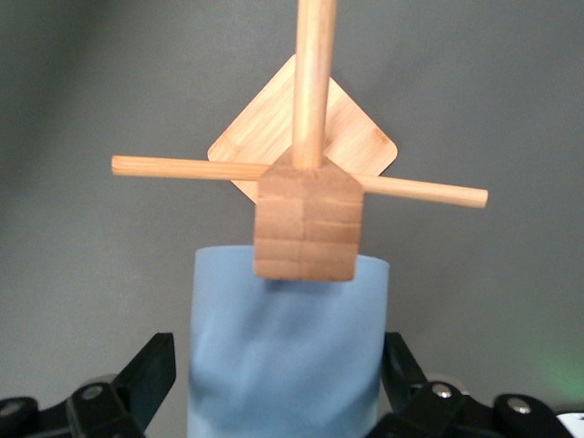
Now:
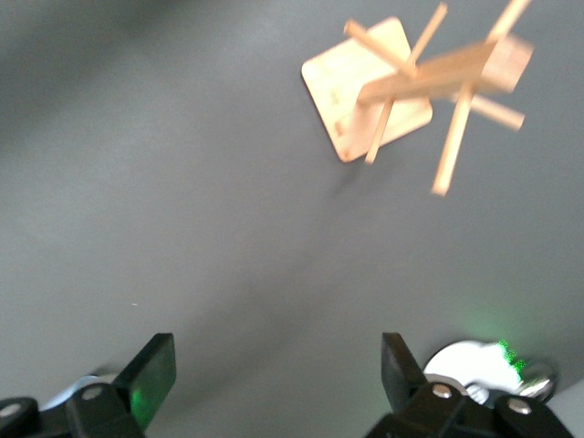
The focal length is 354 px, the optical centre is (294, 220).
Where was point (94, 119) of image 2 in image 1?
[14, 289]
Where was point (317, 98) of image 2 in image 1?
[241, 181]
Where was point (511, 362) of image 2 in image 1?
out of view
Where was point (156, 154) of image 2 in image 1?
[91, 304]
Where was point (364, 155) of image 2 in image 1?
hidden
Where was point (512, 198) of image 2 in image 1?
[554, 209]
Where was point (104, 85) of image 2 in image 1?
[10, 250]
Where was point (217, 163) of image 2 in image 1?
[160, 292]
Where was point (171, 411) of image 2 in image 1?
out of view
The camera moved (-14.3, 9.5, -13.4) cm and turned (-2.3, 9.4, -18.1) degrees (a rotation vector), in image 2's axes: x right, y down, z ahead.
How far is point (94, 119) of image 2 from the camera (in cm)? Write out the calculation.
Same point in image 1: (14, 289)
Lens distortion: small
Corrected for the turn = (14, 289) rotated by (2.3, -9.4, 18.1) degrees = (-101, 170)
Disparity in x = -101 - 94 = -195 px
Pixels from centre = -101 - 294 = -395 px
Depth = (focal length * move right - pixels from centre * move ahead) / disparity = (354 * (-14.3) - (-395) * (-13.4)) / (-195) = (-5062.2 - 5293) / (-195) = -10355.2 / (-195) = 53.1 cm
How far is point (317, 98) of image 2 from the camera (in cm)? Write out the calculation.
Same point in image 1: (241, 181)
Lens distortion: small
Corrected for the turn = (241, 181) rotated by (2.3, -9.4, 18.1) degrees = (198, 141)
Disparity in x = 198 - 317 = -119 px
Pixels from centre = 198 - 294 = -96 px
Depth = (focal length * move right - pixels from centre * move ahead) / disparity = (354 * (-14.3) - (-96) * (-13.4)) / (-119) = (-5062.2 - 1286.4) / (-119) = -6348.6 / (-119) = 53.3 cm
